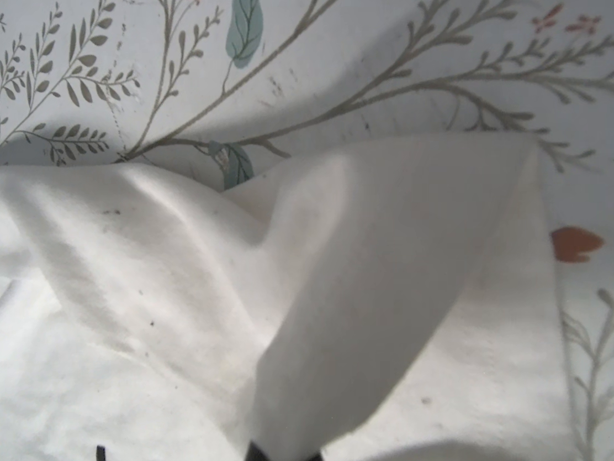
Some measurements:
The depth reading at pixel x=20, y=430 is 8.8 inches.
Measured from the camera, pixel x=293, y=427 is 3.5 inches away.
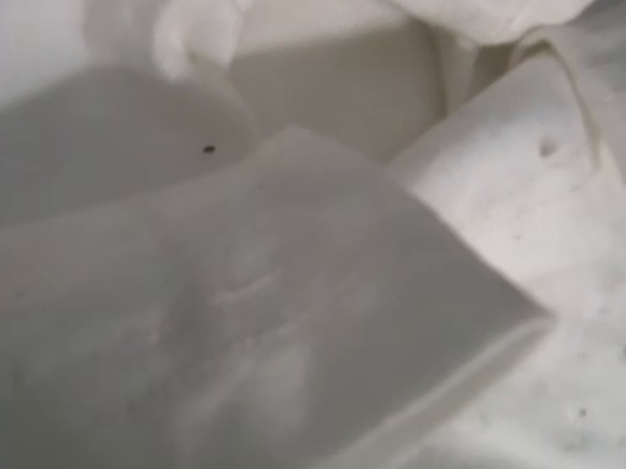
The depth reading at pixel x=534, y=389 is 5.4 inches.
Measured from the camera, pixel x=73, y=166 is 3.6 inches away.
